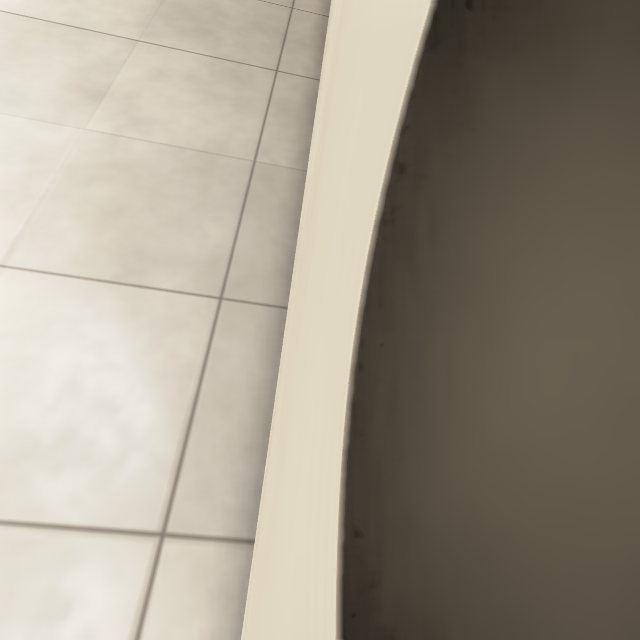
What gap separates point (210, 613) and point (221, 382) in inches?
9.51

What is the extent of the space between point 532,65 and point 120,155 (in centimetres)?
69.2

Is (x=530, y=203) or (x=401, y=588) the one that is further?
(x=401, y=588)

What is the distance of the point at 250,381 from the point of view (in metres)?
0.47

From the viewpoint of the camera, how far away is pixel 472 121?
120mm

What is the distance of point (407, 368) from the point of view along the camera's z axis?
0.15m

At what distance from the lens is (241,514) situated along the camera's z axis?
0.40m

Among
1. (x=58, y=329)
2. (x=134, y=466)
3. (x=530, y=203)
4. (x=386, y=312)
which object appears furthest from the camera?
(x=58, y=329)

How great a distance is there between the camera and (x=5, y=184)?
0.55 m

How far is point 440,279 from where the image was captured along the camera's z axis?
0.13 metres

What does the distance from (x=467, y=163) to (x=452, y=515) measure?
0.11 meters

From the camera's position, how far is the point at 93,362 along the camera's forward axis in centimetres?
44.8

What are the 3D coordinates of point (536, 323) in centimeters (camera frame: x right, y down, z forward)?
(4.7, 0.1, 7.6)

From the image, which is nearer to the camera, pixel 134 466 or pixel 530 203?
pixel 530 203

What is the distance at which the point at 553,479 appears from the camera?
66 mm

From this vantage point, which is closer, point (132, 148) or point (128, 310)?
point (128, 310)

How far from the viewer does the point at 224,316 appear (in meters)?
0.51

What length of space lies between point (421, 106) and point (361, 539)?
22.1 cm

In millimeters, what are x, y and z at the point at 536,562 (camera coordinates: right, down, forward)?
(41, 46, 67)

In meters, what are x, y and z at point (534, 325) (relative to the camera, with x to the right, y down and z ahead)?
(0.047, 0.001, 0.076)

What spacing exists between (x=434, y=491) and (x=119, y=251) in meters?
0.56

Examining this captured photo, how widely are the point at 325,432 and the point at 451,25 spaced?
0.20 metres

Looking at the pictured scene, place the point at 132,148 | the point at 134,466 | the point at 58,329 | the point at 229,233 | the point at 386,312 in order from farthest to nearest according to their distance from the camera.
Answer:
the point at 132,148
the point at 229,233
the point at 58,329
the point at 134,466
the point at 386,312
